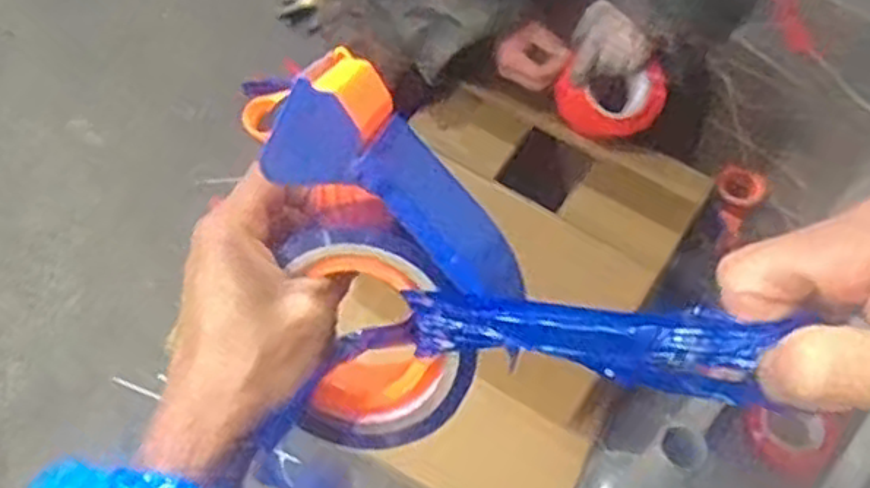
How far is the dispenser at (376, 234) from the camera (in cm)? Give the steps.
Opposite edges: (338, 47), (434, 431)
Actual size ≈ 16.1 cm
Apparent size = √((434 − 338)² + (431 − 47)²) = 396 px
Focal length ≈ 900 px
Distance = focal length × actual size ÷ apparent size = 900 × 16.1 ÷ 396 = 36.6 cm
